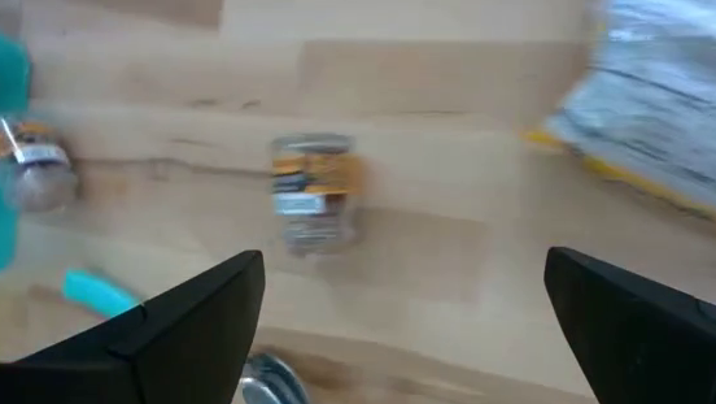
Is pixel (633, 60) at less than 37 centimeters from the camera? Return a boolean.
True
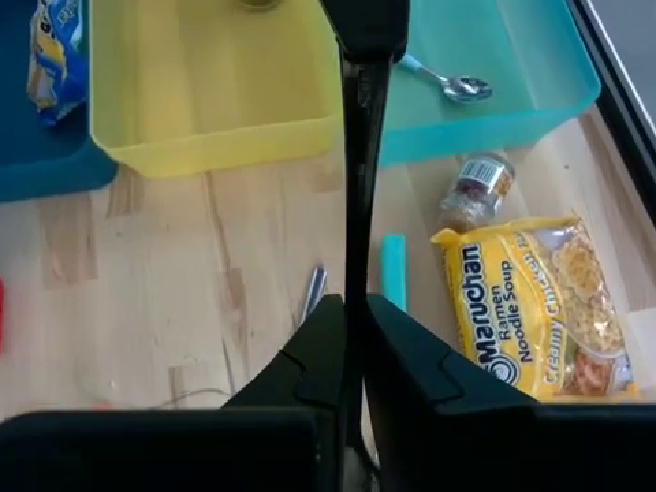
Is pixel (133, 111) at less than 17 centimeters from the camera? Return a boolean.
False
